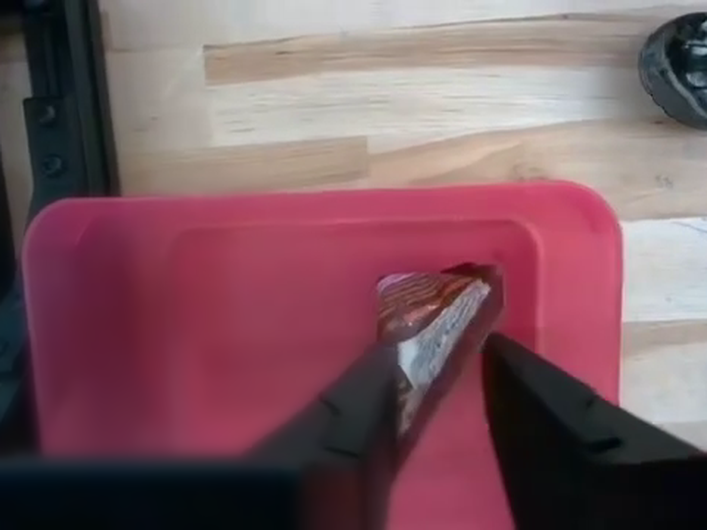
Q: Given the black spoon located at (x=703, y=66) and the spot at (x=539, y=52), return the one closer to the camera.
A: It looks like the black spoon located at (x=703, y=66) is nearer.
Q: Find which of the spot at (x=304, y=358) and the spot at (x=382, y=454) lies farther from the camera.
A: The spot at (x=304, y=358) is the more distant one.
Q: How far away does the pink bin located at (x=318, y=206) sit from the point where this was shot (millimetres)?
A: About 209 mm from the camera.
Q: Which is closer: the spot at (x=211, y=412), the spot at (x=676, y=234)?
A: The spot at (x=676, y=234), it seems.
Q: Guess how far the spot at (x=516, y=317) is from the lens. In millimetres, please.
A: Around 204 mm.
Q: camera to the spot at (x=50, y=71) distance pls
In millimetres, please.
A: The spot at (x=50, y=71) sits about 202 mm away.
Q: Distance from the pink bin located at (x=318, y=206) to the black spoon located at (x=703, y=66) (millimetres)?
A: The distance is about 155 mm.
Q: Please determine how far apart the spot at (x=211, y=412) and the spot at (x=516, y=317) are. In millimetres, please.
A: Around 146 mm, point to point.
